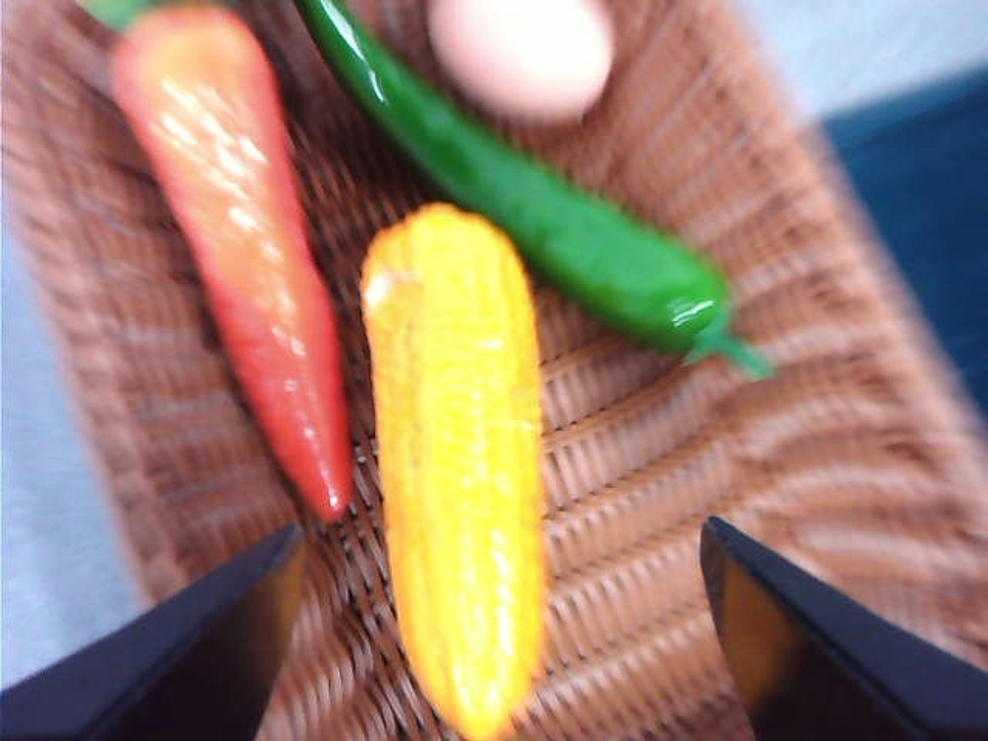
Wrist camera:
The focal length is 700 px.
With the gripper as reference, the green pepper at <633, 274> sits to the right.
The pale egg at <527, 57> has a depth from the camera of 21.1 centimetres.
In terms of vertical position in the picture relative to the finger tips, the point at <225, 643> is further down.
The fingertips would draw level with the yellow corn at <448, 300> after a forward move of 7.1 centimetres.
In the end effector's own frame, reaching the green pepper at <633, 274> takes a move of 3.5 centimetres right, 2.7 centimetres up and 9.2 centimetres forward.
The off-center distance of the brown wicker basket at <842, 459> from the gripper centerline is 9.2 centimetres right.
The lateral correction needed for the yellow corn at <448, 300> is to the left.
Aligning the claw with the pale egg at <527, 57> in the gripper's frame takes 0.5 centimetres right and 8.5 centimetres up.
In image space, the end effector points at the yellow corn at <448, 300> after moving up.
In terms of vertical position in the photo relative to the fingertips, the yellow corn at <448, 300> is further up.
